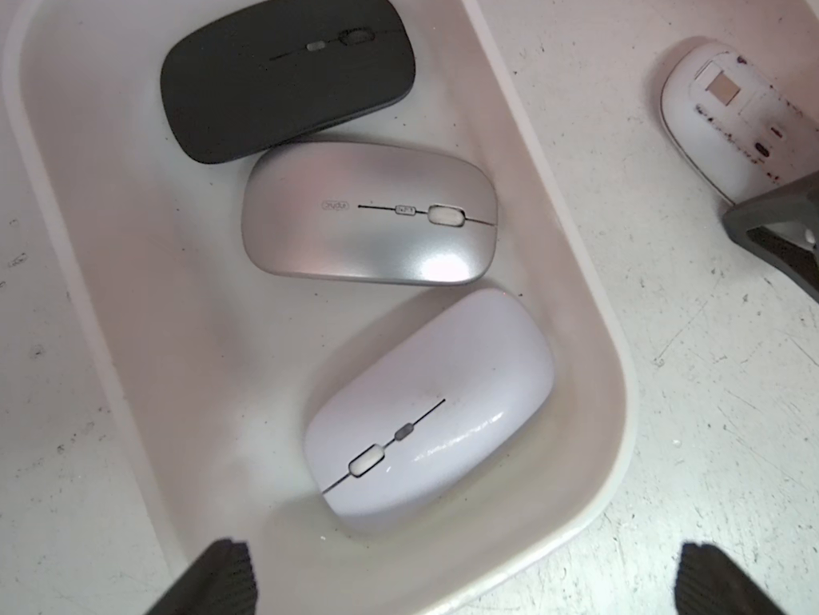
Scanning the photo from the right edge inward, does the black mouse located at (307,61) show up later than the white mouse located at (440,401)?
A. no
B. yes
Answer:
B
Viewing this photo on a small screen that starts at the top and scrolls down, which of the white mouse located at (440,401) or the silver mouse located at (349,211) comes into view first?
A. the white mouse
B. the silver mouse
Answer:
B
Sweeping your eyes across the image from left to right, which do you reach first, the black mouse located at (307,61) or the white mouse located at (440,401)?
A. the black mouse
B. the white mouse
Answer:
A
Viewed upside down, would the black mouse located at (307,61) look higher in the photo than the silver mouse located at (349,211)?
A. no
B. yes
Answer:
A
